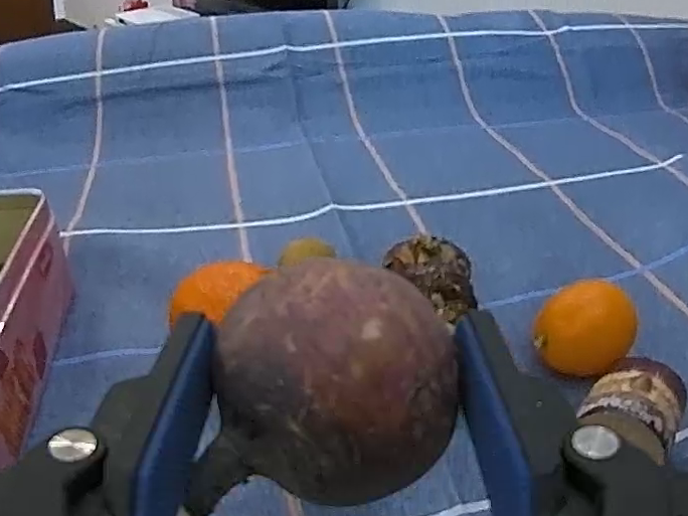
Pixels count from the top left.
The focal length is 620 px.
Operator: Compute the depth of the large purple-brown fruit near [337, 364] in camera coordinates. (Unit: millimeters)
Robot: 95 mm
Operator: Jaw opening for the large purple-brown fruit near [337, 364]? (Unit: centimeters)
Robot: 4.3 cm
